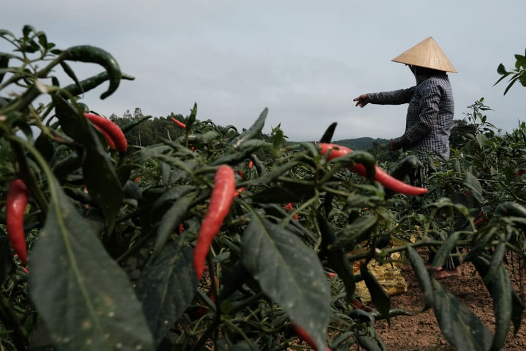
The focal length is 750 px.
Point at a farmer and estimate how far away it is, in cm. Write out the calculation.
Position in the image: (423, 116)
Edges: (418, 44), (440, 276)
Size in the image = √((440 - 418)² + (276 - 44)²) = 233 px
Physical size ≈ 149.7 cm
Distance from the camera = focal length · physical size / size in the image = 750 · 149.7 / 233 = 481.9 cm
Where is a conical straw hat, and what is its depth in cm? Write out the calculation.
Position in the image: (426, 56)
Edges: (392, 59), (450, 62)
Size in the image = √((450 - 392)² + (62 - 59)²) = 58 px
Physical size ≈ 38.8 cm
Distance from the camera = focal length · physical size / size in the image = 750 · 38.8 / 58 = 501.7 cm
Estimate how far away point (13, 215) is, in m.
1.720
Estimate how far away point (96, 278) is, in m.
1.565
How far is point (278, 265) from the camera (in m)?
1.660
